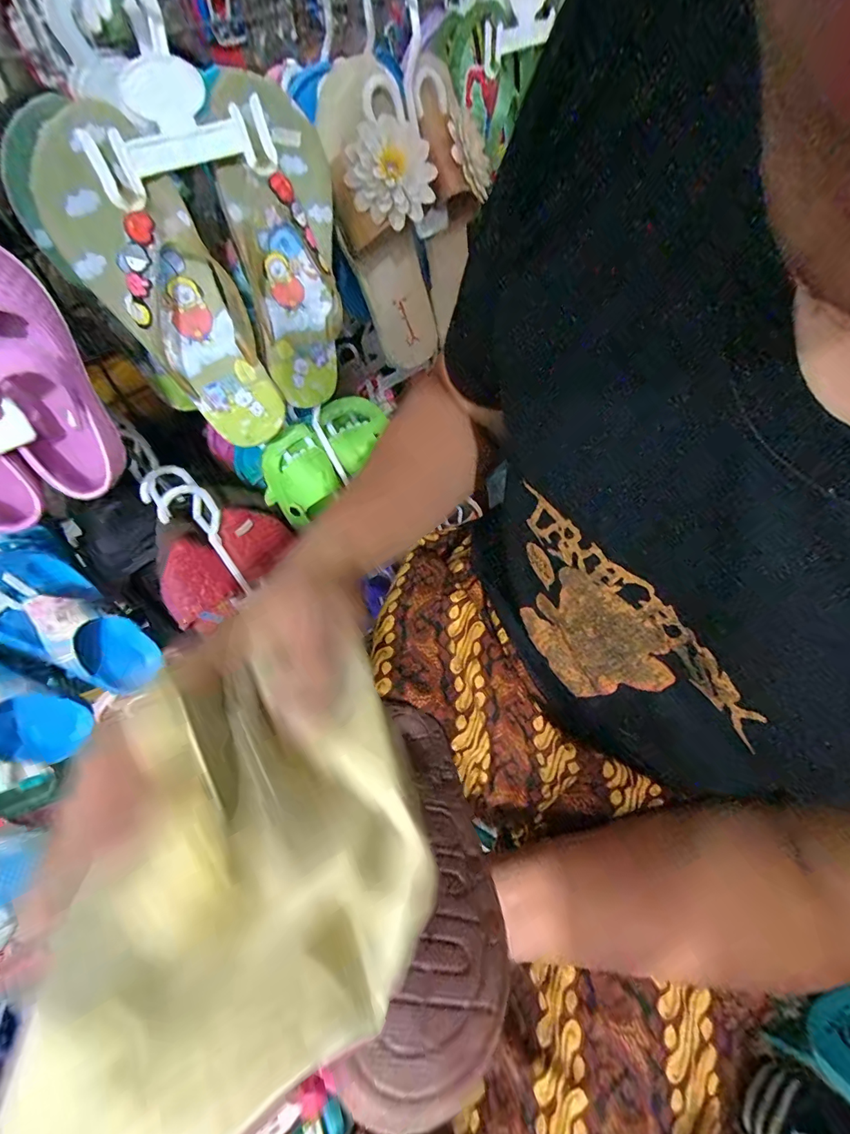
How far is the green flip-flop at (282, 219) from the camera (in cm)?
34.6
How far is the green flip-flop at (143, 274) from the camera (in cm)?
31.8
